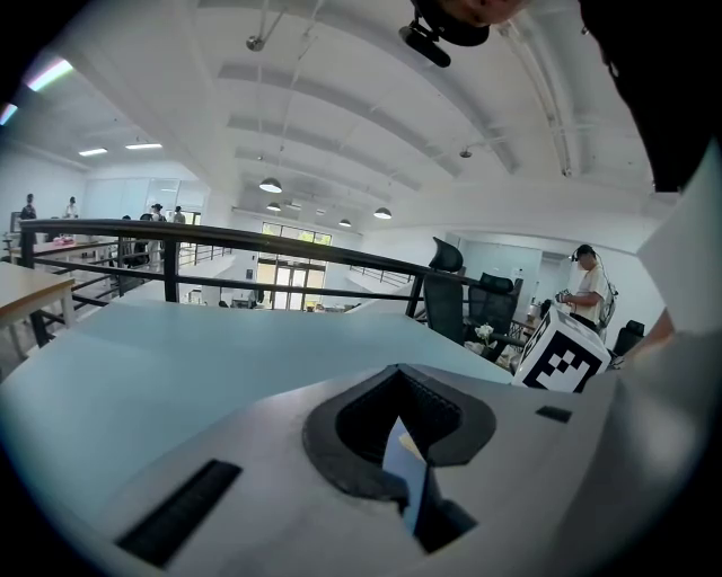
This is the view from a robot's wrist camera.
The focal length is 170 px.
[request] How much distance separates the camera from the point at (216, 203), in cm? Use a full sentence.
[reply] The point at (216, 203) has a depth from the camera of 410.0 cm.
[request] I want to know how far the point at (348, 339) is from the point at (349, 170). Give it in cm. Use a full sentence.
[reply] The vector from the point at (348, 339) to the point at (349, 170) has a length of 556.5 cm.
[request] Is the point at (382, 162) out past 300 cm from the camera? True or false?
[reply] True.
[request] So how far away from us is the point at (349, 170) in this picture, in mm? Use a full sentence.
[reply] The point at (349, 170) has a depth from the camera of 4752 mm.
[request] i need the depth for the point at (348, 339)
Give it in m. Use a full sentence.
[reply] The point at (348, 339) has a depth from the camera of 0.513 m.
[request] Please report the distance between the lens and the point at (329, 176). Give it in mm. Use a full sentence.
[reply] Seen from the camera, the point at (329, 176) lies at a depth of 5076 mm.
